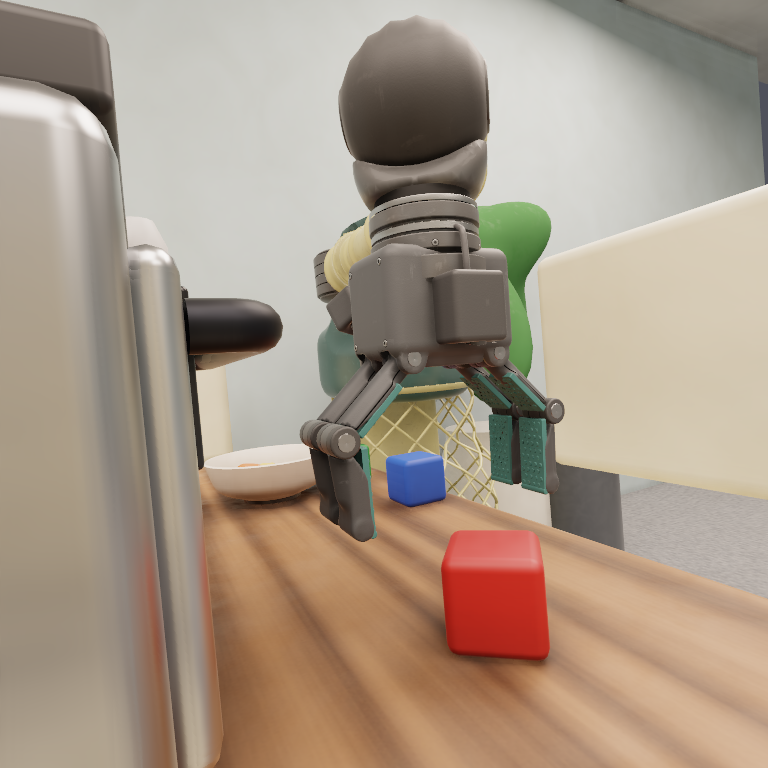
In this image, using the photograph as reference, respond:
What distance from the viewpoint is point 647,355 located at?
0.764m

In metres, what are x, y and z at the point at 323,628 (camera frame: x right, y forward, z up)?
(-0.034, 0.267, -0.136)

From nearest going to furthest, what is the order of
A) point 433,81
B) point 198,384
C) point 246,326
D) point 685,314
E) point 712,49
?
point 246,326 → point 433,81 → point 685,314 → point 198,384 → point 712,49

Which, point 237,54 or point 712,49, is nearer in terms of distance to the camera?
point 237,54

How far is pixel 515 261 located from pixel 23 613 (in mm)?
1957

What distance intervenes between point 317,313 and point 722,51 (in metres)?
3.753

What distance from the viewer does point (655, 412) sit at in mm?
760

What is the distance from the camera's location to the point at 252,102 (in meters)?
1.965

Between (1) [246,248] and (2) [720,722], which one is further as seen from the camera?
(1) [246,248]

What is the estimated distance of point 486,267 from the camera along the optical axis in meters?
0.266

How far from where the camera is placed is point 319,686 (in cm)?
21.8

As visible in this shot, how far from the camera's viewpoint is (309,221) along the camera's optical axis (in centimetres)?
206.8

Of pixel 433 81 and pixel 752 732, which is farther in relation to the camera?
pixel 433 81

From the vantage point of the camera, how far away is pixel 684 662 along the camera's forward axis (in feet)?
0.698

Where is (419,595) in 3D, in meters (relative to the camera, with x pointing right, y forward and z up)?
(0.022, 0.296, -0.131)

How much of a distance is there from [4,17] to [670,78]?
165.34 inches

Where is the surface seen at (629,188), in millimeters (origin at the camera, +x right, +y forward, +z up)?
(1541, 3014, 1227)

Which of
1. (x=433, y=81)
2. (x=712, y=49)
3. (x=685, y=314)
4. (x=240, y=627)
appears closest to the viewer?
(x=433, y=81)

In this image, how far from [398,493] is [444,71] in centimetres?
37.2

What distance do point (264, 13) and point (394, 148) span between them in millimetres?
2296

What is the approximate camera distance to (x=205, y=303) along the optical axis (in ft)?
0.436

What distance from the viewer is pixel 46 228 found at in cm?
8.4

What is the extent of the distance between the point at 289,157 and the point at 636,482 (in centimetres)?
271.1
